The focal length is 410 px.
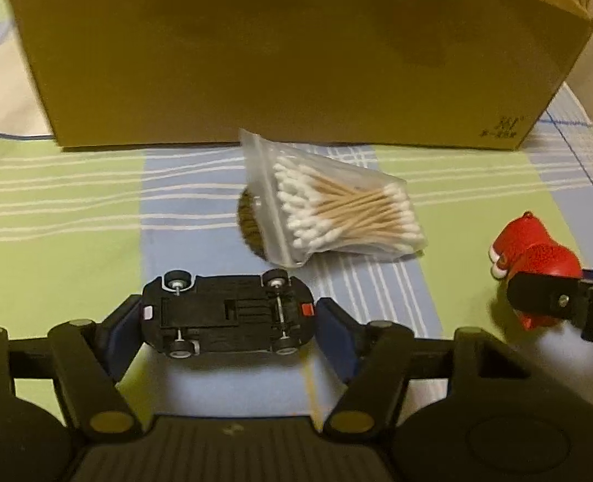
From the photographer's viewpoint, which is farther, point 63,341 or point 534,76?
point 534,76

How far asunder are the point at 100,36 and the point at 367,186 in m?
0.15

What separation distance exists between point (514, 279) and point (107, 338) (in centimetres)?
18.0

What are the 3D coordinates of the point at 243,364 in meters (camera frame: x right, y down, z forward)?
(-0.022, 0.055, 0.177)

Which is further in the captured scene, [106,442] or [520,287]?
[520,287]

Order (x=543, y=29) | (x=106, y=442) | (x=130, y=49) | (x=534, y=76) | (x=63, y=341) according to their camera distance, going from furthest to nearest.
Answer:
1. (x=534, y=76)
2. (x=543, y=29)
3. (x=130, y=49)
4. (x=63, y=341)
5. (x=106, y=442)

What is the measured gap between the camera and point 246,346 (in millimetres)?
137

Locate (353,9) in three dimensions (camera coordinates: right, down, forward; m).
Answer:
(0.030, -0.104, 0.166)

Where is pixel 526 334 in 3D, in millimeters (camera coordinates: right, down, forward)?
(138, 57, 212)

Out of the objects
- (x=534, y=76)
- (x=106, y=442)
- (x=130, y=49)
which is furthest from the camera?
(x=534, y=76)

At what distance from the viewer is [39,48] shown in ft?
0.49

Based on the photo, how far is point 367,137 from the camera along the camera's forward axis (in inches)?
9.95

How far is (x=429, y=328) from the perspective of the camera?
8.02 inches

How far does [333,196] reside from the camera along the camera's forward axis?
0.20m

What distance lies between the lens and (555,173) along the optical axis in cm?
29.3

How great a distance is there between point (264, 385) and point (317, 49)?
159 mm

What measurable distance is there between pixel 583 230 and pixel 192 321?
0.30 meters

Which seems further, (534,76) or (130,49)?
(534,76)

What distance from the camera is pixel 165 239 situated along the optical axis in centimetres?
20.0

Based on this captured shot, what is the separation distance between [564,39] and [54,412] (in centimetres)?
33.8

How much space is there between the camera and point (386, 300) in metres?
0.21

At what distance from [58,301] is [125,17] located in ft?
0.45

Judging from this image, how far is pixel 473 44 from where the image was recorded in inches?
7.57
